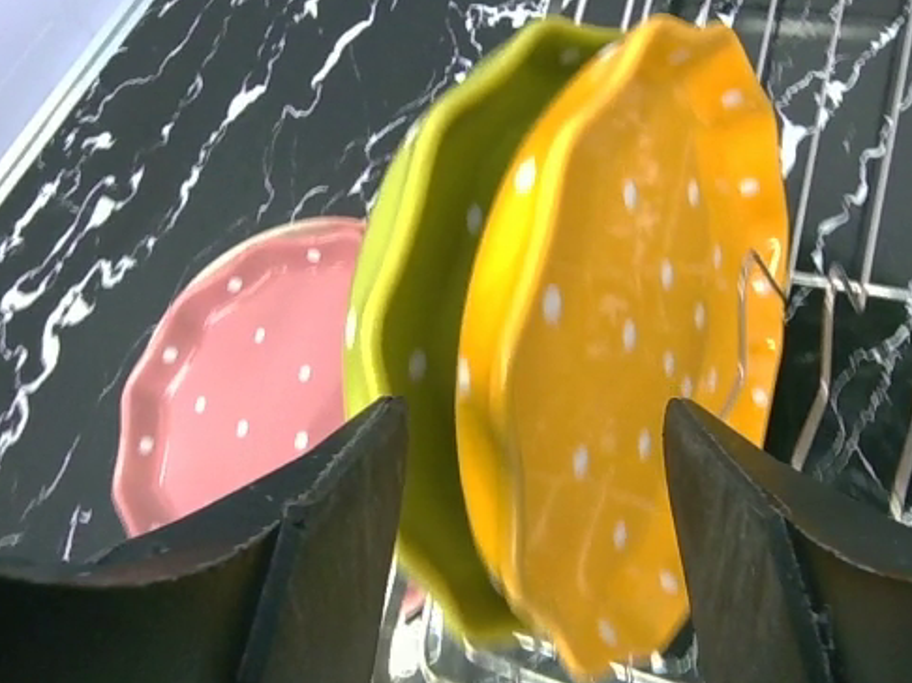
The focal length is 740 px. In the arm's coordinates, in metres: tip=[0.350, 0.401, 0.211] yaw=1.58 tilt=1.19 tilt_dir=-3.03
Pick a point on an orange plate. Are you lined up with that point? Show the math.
Orange plate: pixel (558, 436)
Where the gripper would land if lowered vertically: (565, 436)
Gap right in the image ≈ -0.002 m
Gap up in the image ≈ 0.000 m
Image right, in the arm's axes = (cos(yaw), sin(yaw)) = (cos(1.58), sin(1.58)) = (-0.009, 1.000)
Image up, in the arm's axes = (-sin(yaw), cos(yaw)) = (-1.000, -0.009)
Move = gap right · image right + gap up · image up = -0.002 · (-0.009, 1.000) + 0.000 · (-1.000, -0.009) = (0.000, -0.002) m
Goal = tip + move = (0.350, 0.401) + (0.000, -0.002) = (0.350, 0.399) m
Distance to move = √(0.000² + (-0.002)²) = 0.002 m
Lined up (within 0.02 m)? 0.002 < 0.02, so yes
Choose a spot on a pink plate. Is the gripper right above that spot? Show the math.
Pink plate: pixel (237, 379)
Where the gripper would land if lowered vertically: (565, 436)
Gap right in the image ≈ -0.200 m
Gap up in the image ≈ 0.057 m
Image right, in the arm's axes = (cos(yaw), sin(yaw)) = (cos(1.58), sin(1.58)) = (-0.009, 1.000)
Image up, in the arm's axes = (-sin(yaw), cos(yaw)) = (-1.000, -0.009)
Move = gap right · image right + gap up · image up = -0.200 · (-0.009, 1.000) + 0.057 · (-1.000, -0.009) = (-0.055, -0.201) m
Goal = tip + move = (0.350, 0.401) + (-0.055, -0.201) = (0.295, 0.200) m
Distance to move = √((-0.055)² + (-0.201)²) = 0.208 m
Lined up (within 0.02 m)? 0.208 ≥ 0.02, so no
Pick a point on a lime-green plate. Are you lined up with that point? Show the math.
Lime-green plate: pixel (441, 182)
Where the gripper would land if lowered vertically: (565, 436)
Gap right in the image ≈ -0.021 m
Gap up in the image ≈ 0.054 m
Image right, in the arm's axes = (cos(yaw), sin(yaw)) = (cos(1.58), sin(1.58)) = (-0.009, 1.000)
Image up, in the arm's axes = (-sin(yaw), cos(yaw)) = (-1.000, -0.009)
Move = gap right · image right + gap up · image up = -0.021 · (-0.009, 1.000) + 0.054 · (-1.000, -0.009) = (-0.054, -0.021) m
Goal = tip + move = (0.350, 0.401) + (-0.054, -0.021) = (0.296, 0.380) m
Distance to move = √((-0.054)² + (-0.021)²) = 0.058 m
Lined up (within 0.02 m)? 0.058 ≥ 0.02, so no
